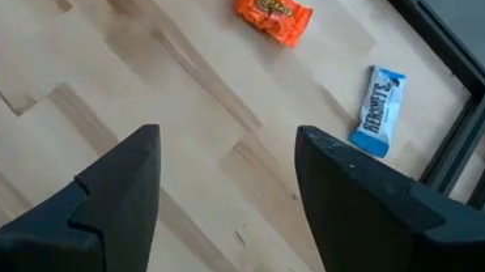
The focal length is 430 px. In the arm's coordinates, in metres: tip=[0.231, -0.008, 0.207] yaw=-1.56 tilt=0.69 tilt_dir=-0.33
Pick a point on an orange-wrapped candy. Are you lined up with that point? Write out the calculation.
Orange-wrapped candy: pixel (269, 8)
Where the gripper would land if it went straight down: (130, 182)
Offset right in the image ~ 0.117 m
Offset up in the image ~ 0.155 m
Image right, in the arm's axes = (cos(yaw), sin(yaw)) = (cos(-1.56), sin(-1.56)) = (0.011, -1.000)
Image up, in the arm's axes = (-sin(yaw), cos(yaw)) = (1.000, 0.011)
Move = offset right * image right + offset up * image up = 0.117 * (0.011, -1.000) + 0.155 * (1.000, 0.011) = (0.156, -0.115) m
Goal = tip + move = (0.231, -0.008) + (0.156, -0.115) = (0.387, -0.123) m
Length of the move = sqrt(0.156**2 + (-0.115)**2) = 0.194 m
Lined up (within 0.02 m)? 0.194 >= 0.02, so no
